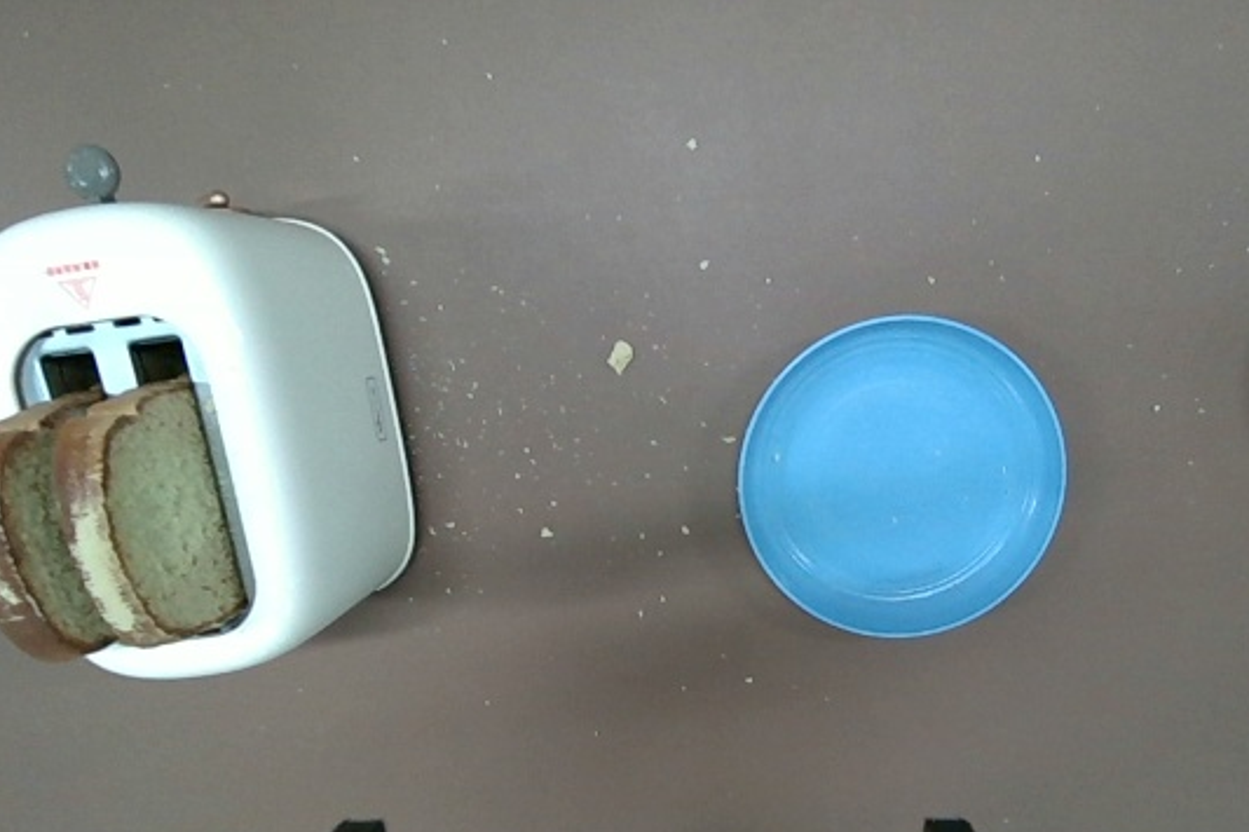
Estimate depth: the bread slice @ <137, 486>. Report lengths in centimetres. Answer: The camera is separated from the bread slice @ <137, 486> by 36.9 centimetres.
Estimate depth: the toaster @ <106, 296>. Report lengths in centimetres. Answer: The camera is separated from the toaster @ <106, 296> by 39.8 centimetres.
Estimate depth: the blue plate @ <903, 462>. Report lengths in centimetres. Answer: The camera is separated from the blue plate @ <903, 462> by 56.6 centimetres.
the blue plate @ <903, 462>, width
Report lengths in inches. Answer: The width across the blue plate @ <903, 462> works out to 7.8 inches.
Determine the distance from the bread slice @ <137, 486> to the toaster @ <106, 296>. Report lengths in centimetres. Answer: The estimated distance from the toaster @ <106, 296> to the bread slice @ <137, 486> is 9.5 centimetres.
